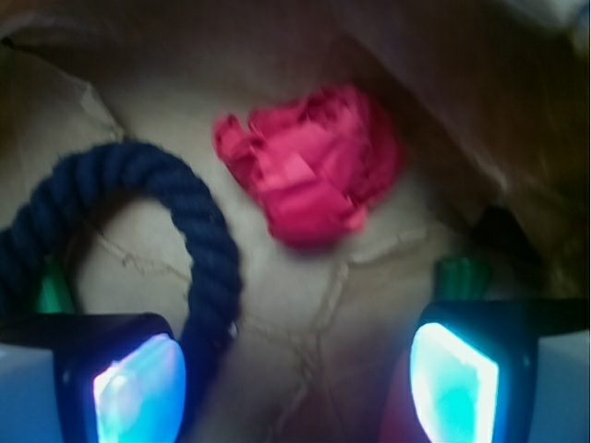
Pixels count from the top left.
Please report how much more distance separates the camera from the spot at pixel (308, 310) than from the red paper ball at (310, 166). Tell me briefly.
The spot at pixel (308, 310) is farther by 4.2 centimeters.
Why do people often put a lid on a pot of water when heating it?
A lid keeps the heat in, so the water boils sooner.
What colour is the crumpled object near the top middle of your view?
It is a pinkish red.
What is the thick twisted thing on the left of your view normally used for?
Tying or pulling things.
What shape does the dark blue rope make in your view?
It curves over in an arch, like an upside-down U.
